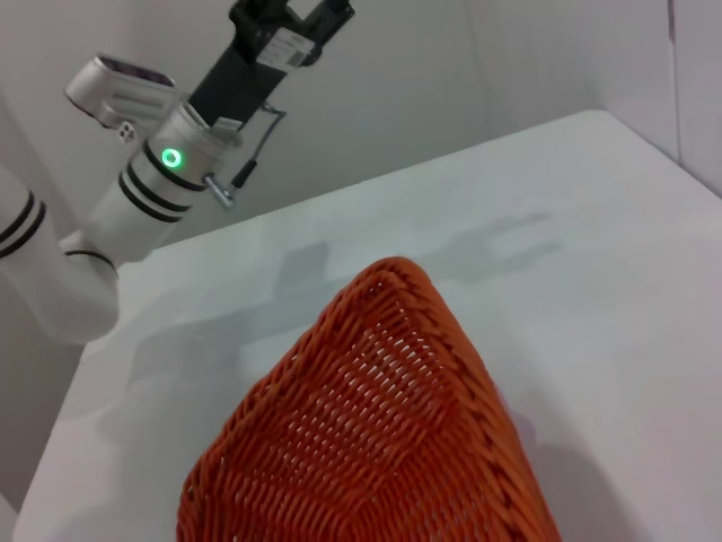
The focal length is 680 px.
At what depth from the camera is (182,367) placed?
0.643 meters

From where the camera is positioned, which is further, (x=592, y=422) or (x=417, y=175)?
(x=417, y=175)

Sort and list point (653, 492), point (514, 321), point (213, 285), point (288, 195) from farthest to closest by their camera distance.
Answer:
point (288, 195), point (213, 285), point (514, 321), point (653, 492)

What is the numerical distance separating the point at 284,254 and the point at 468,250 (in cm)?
21.5

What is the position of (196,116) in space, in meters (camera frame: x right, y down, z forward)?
(-0.131, -0.119, 0.525)

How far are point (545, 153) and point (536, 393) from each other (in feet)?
1.165

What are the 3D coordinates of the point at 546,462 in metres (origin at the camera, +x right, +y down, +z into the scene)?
(0.112, 0.120, 0.434)

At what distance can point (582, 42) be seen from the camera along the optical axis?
748 mm

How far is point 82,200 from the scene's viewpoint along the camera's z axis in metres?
0.955

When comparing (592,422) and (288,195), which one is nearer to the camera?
(592,422)

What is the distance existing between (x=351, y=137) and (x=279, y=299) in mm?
395

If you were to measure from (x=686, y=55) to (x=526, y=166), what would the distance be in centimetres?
20.7

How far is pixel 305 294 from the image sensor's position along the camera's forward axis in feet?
2.206

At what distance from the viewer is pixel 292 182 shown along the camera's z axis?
40.07 inches

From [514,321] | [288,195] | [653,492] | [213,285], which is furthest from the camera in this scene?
[288,195]

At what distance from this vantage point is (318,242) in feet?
2.454

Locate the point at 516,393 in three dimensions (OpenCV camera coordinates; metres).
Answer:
(0.104, 0.086, 0.485)

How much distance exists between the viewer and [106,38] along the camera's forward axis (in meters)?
0.850

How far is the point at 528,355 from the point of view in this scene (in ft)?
1.672

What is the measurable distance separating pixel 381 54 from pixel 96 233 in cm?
52.0

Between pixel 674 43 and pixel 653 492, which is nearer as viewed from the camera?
pixel 653 492

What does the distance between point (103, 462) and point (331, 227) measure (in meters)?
0.335

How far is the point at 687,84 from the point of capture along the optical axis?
580mm
